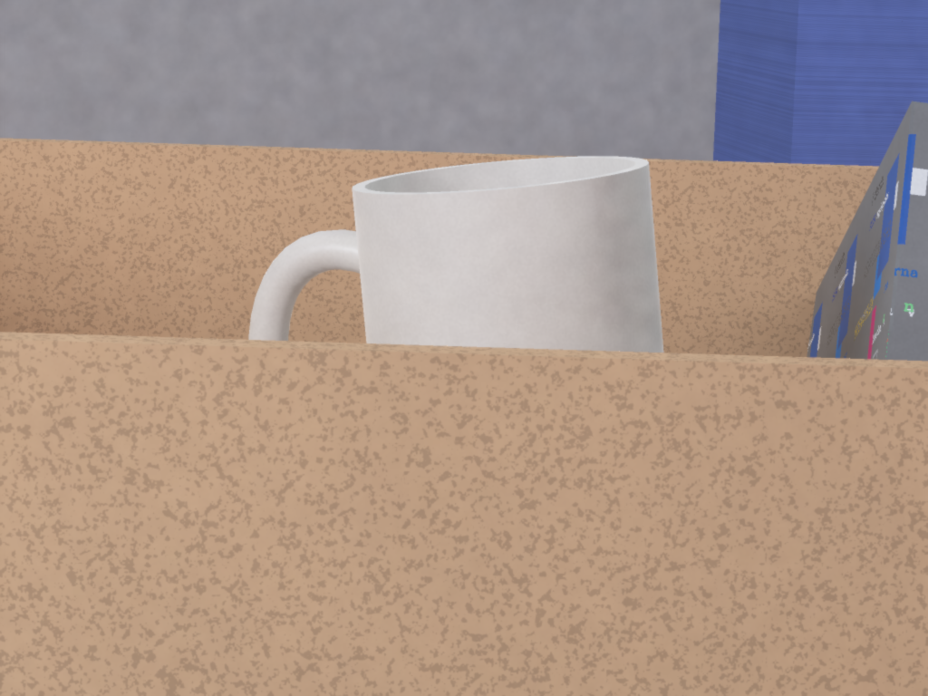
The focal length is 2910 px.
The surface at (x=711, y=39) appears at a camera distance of fourteen feet.
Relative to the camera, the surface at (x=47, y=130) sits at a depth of thirteen feet.
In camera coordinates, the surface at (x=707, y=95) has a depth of fourteen feet.
